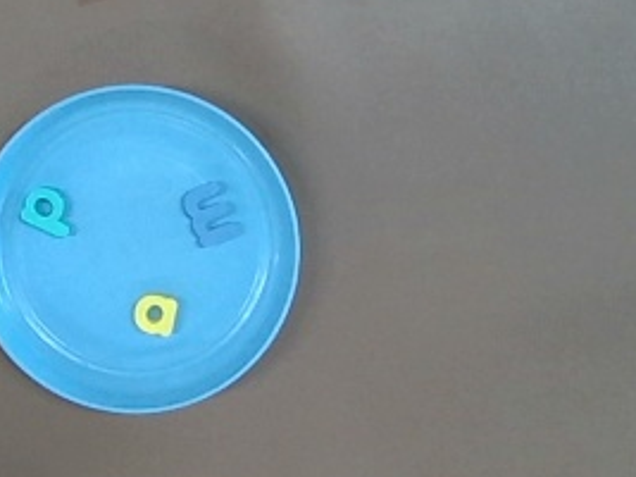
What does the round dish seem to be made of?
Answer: It seems to be made of plastic.
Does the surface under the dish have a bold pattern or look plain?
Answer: It looks plain, in a dull brownish grey.
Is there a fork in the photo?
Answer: No, there is no fork in view.
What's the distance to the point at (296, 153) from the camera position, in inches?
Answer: 22.5 in
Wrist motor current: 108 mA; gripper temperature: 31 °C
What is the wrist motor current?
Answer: 108 mA
